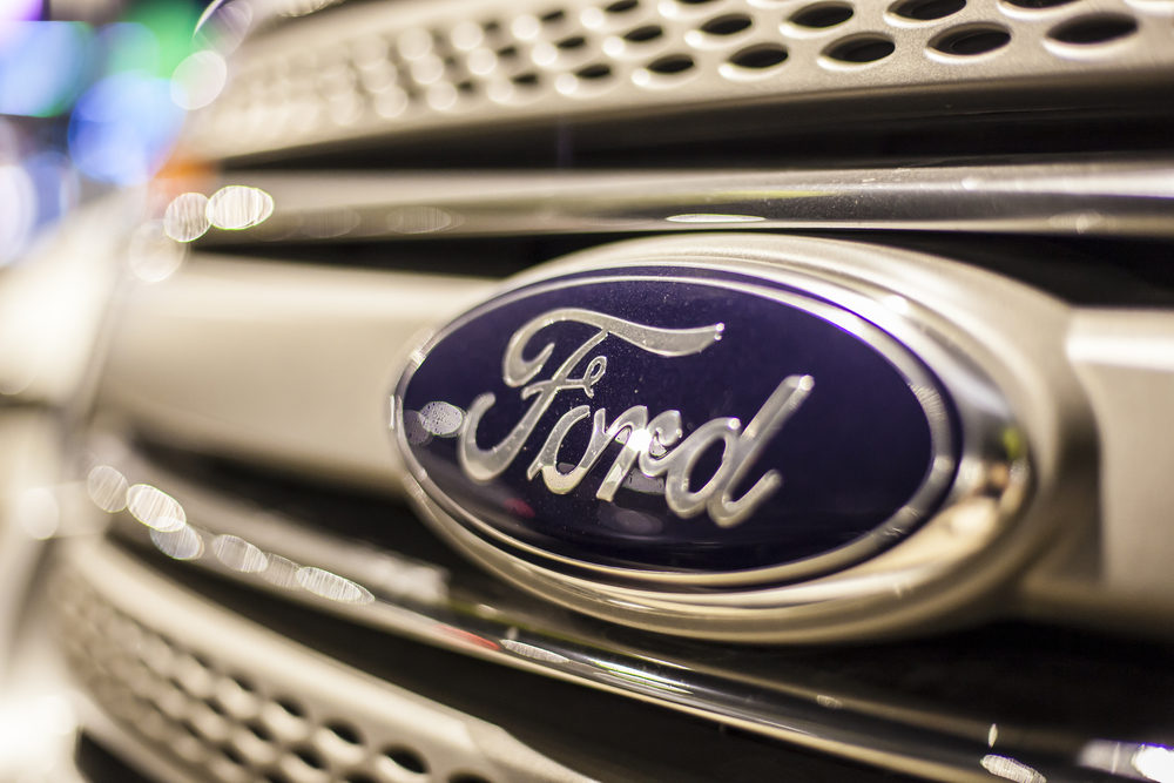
Estimate the real-world distance between the oval badge at pixel (674, 430) and the chrome emblem border at pixel (818, 579). Use metres.
Just about 0.076 m.
From this vantage point, how far off is the chrome emblem border at pixel (818, 579), in metres?
The chrome emblem border at pixel (818, 579) sits about 0.422 m away.
Please, the length of the dark grille opening at pixel (1094, 29), in metres?
Somewhere around 0.031 m.
